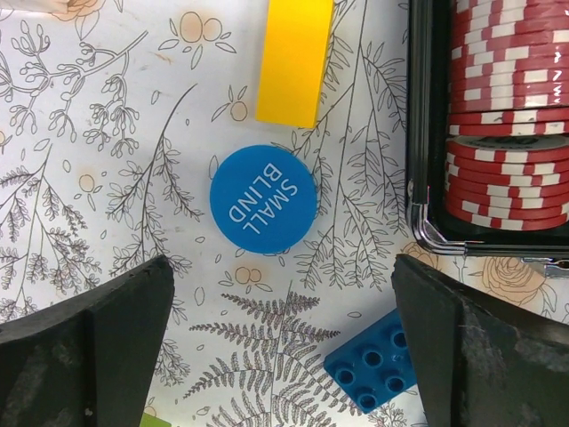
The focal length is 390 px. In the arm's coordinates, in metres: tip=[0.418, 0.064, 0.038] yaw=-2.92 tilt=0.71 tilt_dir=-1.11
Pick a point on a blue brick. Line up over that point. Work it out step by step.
Blue brick: at (369, 365)
Where the gripper would land: (296, 246)
Gap right in the image ≈ 0.034 m
Gap up in the image ≈ -0.053 m
Image right, in the arm's axes = (cos(yaw), sin(yaw)) = (cos(-2.92), sin(-2.92)) = (-0.976, -0.220)
Image up, in the arm's axes = (-sin(yaw), cos(yaw)) = (0.220, -0.976)
Move = gap right * image right + gap up * image up = 0.034 * (-0.976, -0.220) + (-0.053) * (0.220, -0.976) = (-0.045, 0.044) m
Target = tip + move = (0.418, 0.064) + (-0.045, 0.044) = (0.373, 0.108) m
Length of the move = sqrt((-0.045)^2 + 0.044^2) = 0.063 m
Already lined up (within 0.02 m)? 0.063 >= 0.02, so no
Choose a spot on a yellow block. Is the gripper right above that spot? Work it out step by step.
Yellow block: at (299, 24)
Where the gripper would land: (296, 246)
Gap right in the image ≈ 0.003 m
Gap up in the image ≈ 0.093 m
Image right, in the arm's axes = (cos(yaw), sin(yaw)) = (cos(-2.92), sin(-2.92)) = (-0.976, -0.220)
Image up, in the arm's axes = (-sin(yaw), cos(yaw)) = (0.220, -0.976)
Move = gap right * image right + gap up * image up = 0.003 * (-0.976, -0.220) + 0.093 * (0.220, -0.976) = (0.018, -0.091) m
Target = tip + move = (0.418, 0.064) + (0.018, -0.091) = (0.436, -0.027) m
Length of the move = sqrt(0.018^2 + (-0.091)^2) = 0.093 m
Lined up (within 0.02 m)? 0.093 >= 0.02, so no
